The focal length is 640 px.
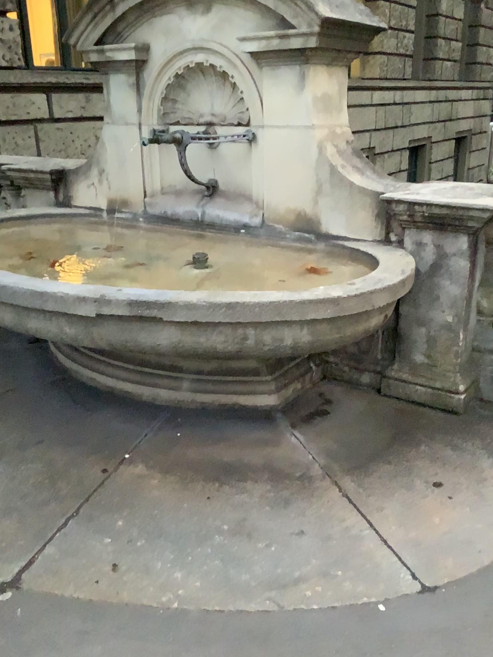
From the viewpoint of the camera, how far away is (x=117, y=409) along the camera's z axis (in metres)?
3.23

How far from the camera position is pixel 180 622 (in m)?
1.95

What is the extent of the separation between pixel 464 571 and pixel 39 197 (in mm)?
3733

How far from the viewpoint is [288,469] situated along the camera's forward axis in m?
2.74

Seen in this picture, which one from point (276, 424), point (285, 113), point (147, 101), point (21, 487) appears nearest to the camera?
point (21, 487)

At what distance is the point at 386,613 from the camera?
1.98m

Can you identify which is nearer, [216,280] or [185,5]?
[216,280]

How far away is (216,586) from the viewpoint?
209 cm

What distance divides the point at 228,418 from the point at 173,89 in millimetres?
2035

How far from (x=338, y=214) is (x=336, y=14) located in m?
0.97

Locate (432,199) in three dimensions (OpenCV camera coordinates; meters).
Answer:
(0.85, -0.59, 2.92)

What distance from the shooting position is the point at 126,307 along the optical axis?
2514 millimetres

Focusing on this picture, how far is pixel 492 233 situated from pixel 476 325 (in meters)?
0.48

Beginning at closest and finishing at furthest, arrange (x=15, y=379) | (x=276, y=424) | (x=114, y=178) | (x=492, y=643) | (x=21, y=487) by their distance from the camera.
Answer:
(x=492, y=643), (x=21, y=487), (x=276, y=424), (x=15, y=379), (x=114, y=178)

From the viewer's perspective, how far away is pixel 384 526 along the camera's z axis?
7.76 ft

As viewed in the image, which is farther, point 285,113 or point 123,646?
point 285,113

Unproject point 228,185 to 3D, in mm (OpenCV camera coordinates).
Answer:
(-110, -859, 3787)

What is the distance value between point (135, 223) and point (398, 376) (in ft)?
6.51

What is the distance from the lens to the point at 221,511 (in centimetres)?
246

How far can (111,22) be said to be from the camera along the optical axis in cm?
368

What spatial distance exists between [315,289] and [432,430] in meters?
1.04

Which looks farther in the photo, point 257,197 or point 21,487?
point 257,197

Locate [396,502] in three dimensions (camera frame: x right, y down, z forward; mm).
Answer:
(586, 681, 2501)
